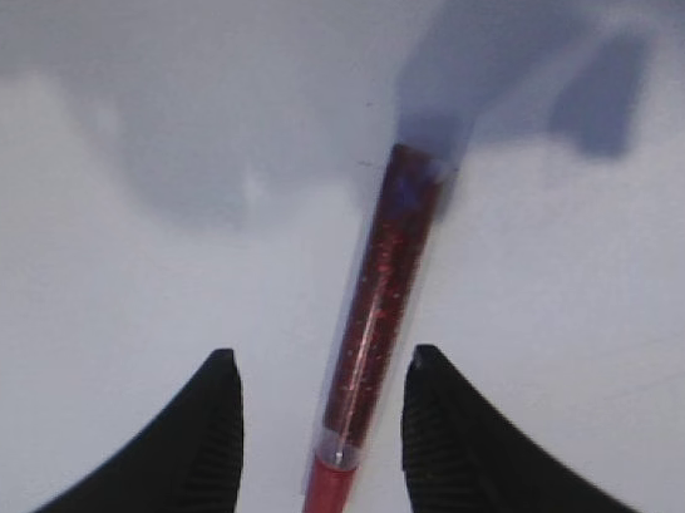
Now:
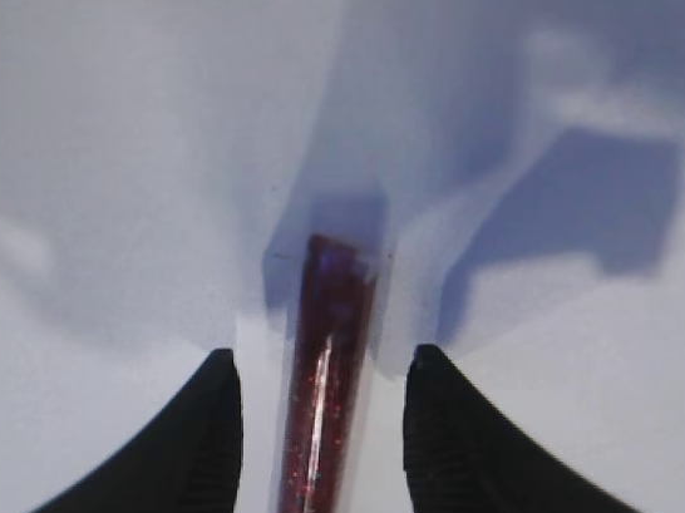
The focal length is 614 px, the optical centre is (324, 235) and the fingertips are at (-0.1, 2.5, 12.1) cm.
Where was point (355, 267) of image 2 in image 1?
[429, 170]
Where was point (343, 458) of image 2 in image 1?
[387, 363]
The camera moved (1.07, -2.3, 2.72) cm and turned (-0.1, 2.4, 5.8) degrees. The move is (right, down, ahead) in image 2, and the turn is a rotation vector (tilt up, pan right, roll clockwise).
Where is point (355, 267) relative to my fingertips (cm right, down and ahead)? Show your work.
Same point in image 1: (429, 170)
Lens distortion: small
Corrected for the turn = (429, 170) rotated by (0.1, -2.4, -5.8) degrees = (396, 160)
Parallax in y = 160 - 267 = -107 px
Pixels from centre = 160 - 235 = -75 px
Depth = (focal length * move down - pixels from centre * move ahead) / parallax = (614 * (-2.3) - (-75) * 2.72) / (-107) = (-1412.2 - (-204)) / (-107) = -1208.2 / (-107) = 11.3 cm
Right of the camera = (x - centre x) * depth / focal length = (355 - 324) * 11.3 / 614 = 0.6 cm
Down from the camera = (y - centre y) * depth / focal length = (267 - 235) * 11.3 / 614 = 0.6 cm
Offset = (right, down, depth) - fingertips = (0.6, 0.6, 11.3) - (-0.1, 2.5, 12.1) = (0.7, -1.9, -0.8) cm
Would the fingertips close on that exact spot? no
